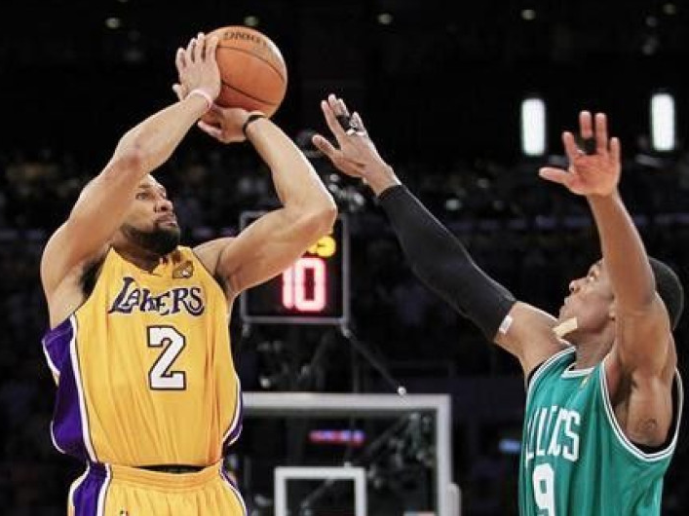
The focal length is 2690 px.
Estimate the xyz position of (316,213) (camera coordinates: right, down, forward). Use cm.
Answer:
(-8, -13, 798)

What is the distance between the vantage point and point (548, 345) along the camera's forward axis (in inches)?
302

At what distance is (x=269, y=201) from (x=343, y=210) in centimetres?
178

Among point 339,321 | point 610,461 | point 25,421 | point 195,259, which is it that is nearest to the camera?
point 610,461

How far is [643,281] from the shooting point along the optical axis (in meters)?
6.41

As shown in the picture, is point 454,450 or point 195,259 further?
point 454,450

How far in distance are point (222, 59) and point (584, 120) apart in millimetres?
2305

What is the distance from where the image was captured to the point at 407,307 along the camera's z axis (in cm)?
2351

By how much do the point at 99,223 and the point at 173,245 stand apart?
1.32ft

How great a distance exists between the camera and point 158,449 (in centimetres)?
751

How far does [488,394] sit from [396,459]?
23.5 feet

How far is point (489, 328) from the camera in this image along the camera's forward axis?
7.86 m

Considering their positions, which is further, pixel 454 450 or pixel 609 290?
pixel 454 450

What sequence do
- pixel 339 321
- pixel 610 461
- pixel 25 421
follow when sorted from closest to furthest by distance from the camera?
pixel 610 461 < pixel 339 321 < pixel 25 421

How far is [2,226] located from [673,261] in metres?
6.16

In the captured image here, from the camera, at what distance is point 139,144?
300 inches

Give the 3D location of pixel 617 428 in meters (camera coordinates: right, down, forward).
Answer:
(0.69, 0.43, 6.75)

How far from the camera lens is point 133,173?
758 cm

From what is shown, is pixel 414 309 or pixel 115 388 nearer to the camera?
pixel 115 388

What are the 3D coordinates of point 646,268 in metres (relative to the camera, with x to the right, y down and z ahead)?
(0.72, 0.02, 6.40)

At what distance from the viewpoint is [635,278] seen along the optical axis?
6.39 meters

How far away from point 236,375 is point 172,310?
1.08 ft

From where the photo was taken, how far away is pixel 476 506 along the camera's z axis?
75.0 ft
